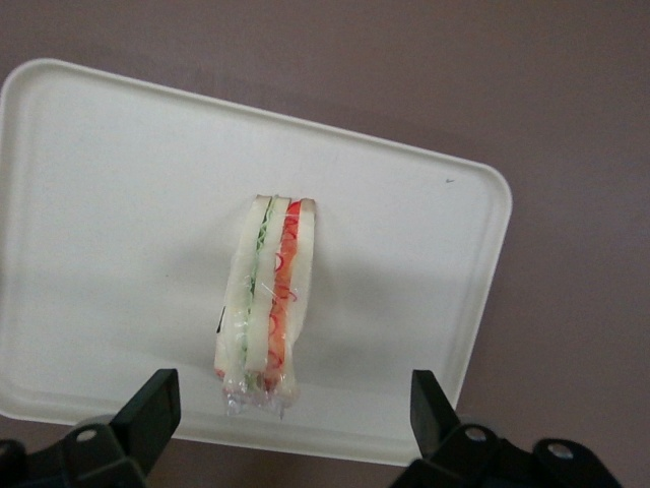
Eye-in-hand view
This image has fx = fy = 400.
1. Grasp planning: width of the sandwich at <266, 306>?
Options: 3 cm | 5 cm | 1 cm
5 cm
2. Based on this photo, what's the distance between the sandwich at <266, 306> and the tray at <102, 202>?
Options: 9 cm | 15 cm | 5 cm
15 cm
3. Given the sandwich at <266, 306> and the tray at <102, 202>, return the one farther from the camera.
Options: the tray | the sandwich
the tray
